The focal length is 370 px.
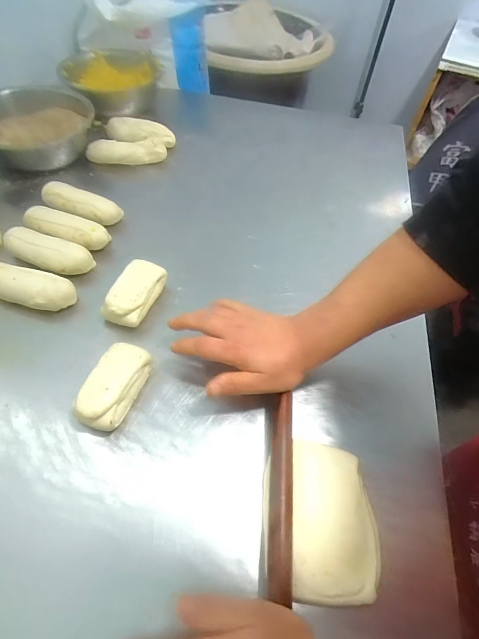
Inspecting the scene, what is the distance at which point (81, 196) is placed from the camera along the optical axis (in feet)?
1.858

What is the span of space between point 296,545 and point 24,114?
2.610ft

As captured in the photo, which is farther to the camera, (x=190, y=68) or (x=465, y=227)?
(x=190, y=68)

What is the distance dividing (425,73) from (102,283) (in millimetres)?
1669

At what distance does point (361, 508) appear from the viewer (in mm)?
359

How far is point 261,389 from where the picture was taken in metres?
0.383

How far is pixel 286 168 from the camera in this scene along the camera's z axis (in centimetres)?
75.5

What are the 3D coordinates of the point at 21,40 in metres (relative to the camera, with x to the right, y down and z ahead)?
(-0.522, -0.666, 0.880)

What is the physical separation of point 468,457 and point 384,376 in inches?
8.20

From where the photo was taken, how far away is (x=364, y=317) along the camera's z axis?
0.356m

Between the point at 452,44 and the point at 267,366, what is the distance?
1421mm

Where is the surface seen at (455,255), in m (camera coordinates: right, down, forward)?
(0.183, -0.054, 0.312)

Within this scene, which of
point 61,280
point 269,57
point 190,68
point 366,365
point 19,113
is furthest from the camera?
point 269,57

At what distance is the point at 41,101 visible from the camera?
653 millimetres

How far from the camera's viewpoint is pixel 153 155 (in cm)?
68.0

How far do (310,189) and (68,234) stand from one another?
46.8cm

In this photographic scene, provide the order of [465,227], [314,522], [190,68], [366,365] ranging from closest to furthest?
[465,227] → [314,522] → [366,365] → [190,68]

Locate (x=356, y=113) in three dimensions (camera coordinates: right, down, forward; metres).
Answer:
(0.543, -0.958, 1.713)

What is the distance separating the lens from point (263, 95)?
163.9 centimetres

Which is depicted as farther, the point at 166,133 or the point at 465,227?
the point at 166,133

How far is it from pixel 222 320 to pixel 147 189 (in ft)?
1.244

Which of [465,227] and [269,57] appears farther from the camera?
[269,57]

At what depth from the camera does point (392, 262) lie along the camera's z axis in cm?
32.8
